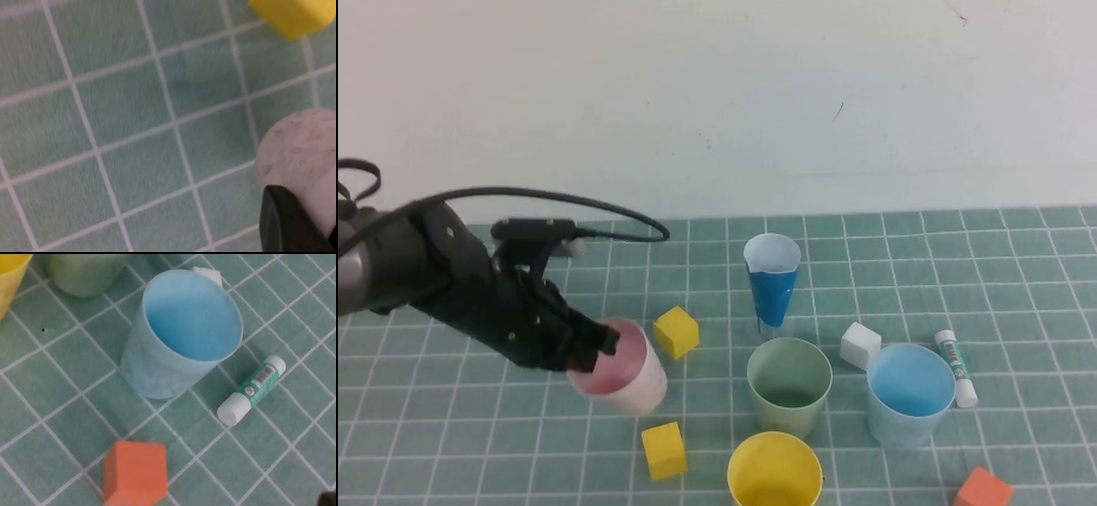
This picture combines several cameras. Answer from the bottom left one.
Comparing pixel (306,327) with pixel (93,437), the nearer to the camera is pixel (93,437).
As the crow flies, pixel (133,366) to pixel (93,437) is 6.2 cm.
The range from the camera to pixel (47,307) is 42.5 cm.
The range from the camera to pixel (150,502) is 36.9 cm.
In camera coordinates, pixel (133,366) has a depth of 39.4 cm.
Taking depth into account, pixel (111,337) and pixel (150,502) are 14.4 cm apart.
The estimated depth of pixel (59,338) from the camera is 41.6 cm.
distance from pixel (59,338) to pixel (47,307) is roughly 3.0 cm
